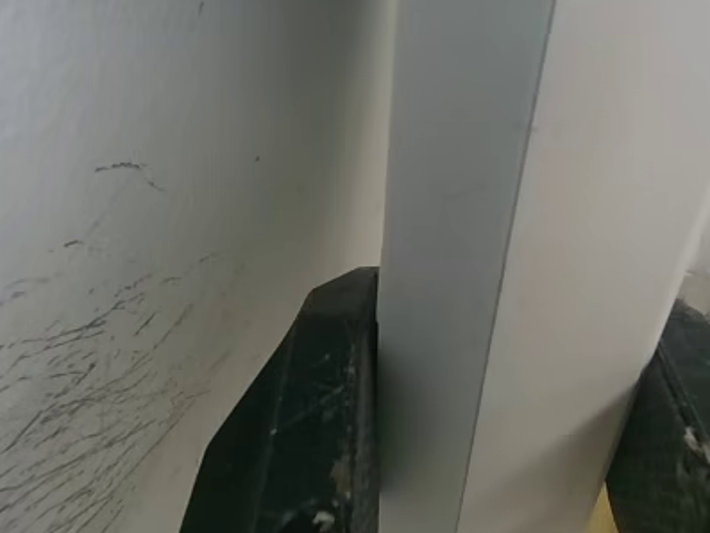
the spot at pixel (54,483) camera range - 10 cm
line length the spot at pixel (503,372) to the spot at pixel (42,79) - 6 cm
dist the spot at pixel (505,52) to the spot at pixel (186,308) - 8 cm
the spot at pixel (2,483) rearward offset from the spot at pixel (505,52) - 4 cm
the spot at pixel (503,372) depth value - 7 cm
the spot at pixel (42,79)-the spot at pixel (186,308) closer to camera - the spot at pixel (42,79)
